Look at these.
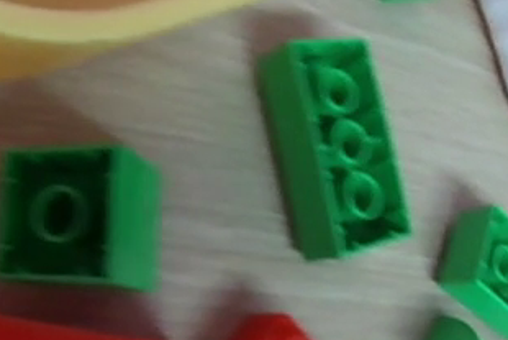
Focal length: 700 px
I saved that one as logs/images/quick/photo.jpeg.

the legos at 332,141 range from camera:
19.7 cm.
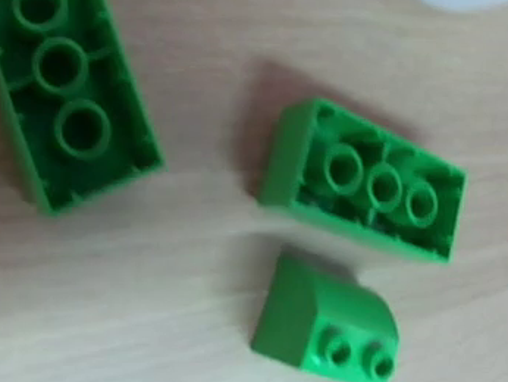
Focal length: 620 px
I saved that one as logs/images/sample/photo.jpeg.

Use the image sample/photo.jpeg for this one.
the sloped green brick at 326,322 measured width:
4.1 cm.
